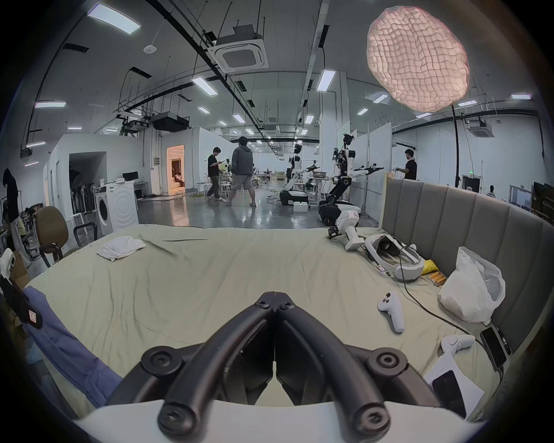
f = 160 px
depth of point (268, 144)
A rough figure will do. -> 22ft
I need to know which is nearer the camera, point (192, 140) or point (313, 166). -> point (313, 166)
How far back from the lens is point (262, 123)? A rough figure will do. -> 22ft
In this picture, how far from the camera is point (178, 163)? A rough figure will do. -> 21ft
How far is point (258, 79) from me, looking through this camera? A rough figure will do. -> 15ft
